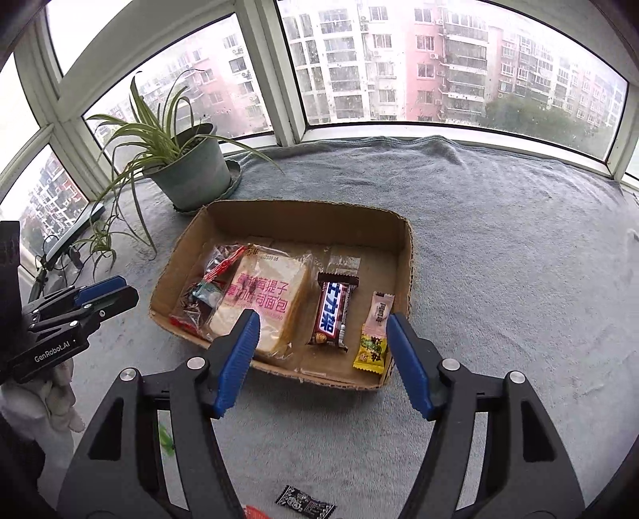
1. how far away is the chocolate bar at <332, 315> from the camera in this shot
In centimetres, please.
Depth: 22.1 cm.
2. I'd like the distance from the camera to the yellow sweet at <370, 351>. In centimetres, please.
The depth is 20.7 cm.
3. please estimate depth for the grey blanket at <499, 260>
In centimetres, please.
The grey blanket at <499, 260> sits about 24.6 cm away.
4. How far is the grey blanket at <499, 260> to the chocolate bar at <332, 315>, in centimetres?
~21.8 cm
5. The plant at <192, 172> to the pink stick at <380, 311>, how far, in centimetres?
The distance is about 33.4 cm.
